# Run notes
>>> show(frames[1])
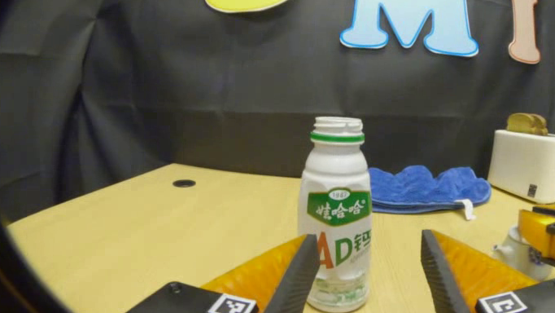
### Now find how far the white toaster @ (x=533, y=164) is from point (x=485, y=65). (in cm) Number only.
32.7

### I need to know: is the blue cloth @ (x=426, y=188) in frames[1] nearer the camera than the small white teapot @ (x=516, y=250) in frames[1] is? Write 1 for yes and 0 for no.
0

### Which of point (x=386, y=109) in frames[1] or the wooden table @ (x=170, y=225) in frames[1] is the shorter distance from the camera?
wooden table @ (x=170, y=225) in frames[1]

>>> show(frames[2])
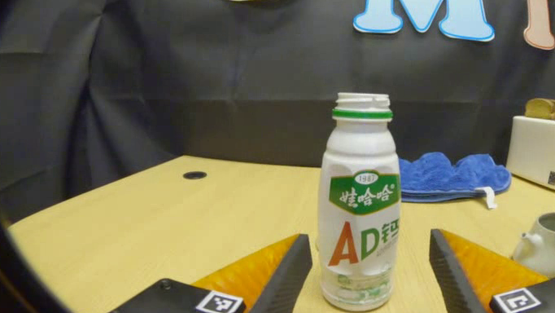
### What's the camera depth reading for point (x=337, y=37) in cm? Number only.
54.9

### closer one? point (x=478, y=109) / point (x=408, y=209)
point (x=408, y=209)

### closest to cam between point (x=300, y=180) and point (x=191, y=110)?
point (x=300, y=180)

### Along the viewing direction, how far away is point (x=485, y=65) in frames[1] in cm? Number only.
47.1

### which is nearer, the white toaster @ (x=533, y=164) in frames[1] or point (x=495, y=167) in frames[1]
white toaster @ (x=533, y=164) in frames[1]

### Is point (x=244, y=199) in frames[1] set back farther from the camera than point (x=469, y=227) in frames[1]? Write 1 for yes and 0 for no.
1

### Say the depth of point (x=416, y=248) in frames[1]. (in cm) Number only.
31.7

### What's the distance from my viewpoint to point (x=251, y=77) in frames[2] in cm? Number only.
64.1

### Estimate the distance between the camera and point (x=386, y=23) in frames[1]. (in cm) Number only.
52.6

